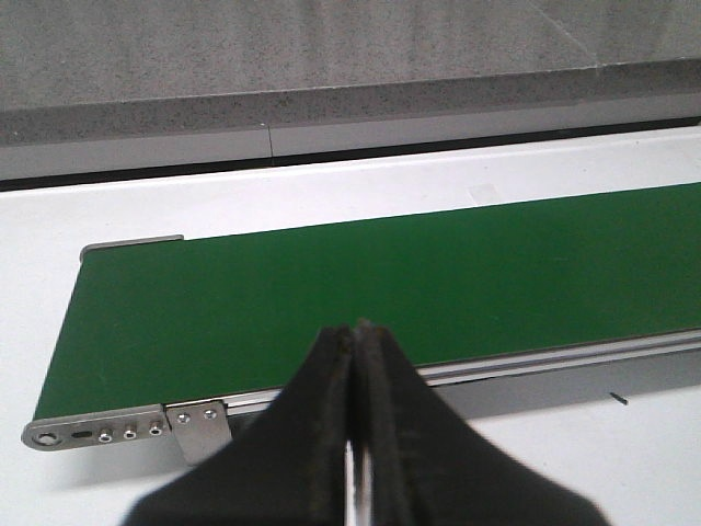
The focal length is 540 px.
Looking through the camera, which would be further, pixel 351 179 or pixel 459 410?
pixel 351 179

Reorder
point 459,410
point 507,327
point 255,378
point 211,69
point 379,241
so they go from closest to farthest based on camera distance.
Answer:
point 255,378 → point 507,327 → point 459,410 → point 379,241 → point 211,69

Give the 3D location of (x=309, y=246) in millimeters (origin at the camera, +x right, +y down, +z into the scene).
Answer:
(-34, 6, 430)

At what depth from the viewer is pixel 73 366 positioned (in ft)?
1.130

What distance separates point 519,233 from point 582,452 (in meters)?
0.164

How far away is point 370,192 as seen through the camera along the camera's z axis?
598 mm

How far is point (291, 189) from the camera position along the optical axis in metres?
0.602

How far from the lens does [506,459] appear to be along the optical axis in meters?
0.068

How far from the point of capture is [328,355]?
3.94 inches

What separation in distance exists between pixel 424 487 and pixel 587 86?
65.1cm

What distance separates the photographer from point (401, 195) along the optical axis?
59.2 centimetres

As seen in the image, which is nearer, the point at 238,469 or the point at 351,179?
the point at 238,469

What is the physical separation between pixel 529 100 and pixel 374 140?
18.5 centimetres

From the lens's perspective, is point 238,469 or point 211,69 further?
point 211,69

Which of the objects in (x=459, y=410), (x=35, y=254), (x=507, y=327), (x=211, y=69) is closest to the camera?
(x=507, y=327)

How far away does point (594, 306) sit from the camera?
14.77 inches

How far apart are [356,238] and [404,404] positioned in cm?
35.5

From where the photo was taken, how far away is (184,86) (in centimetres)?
57.5

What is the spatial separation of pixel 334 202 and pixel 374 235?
155 mm

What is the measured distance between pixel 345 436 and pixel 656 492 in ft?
1.155

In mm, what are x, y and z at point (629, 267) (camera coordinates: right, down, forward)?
(206, 22, 402)

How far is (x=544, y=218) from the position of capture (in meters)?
0.449

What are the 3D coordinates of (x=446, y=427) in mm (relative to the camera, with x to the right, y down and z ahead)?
(13, 27, 76)
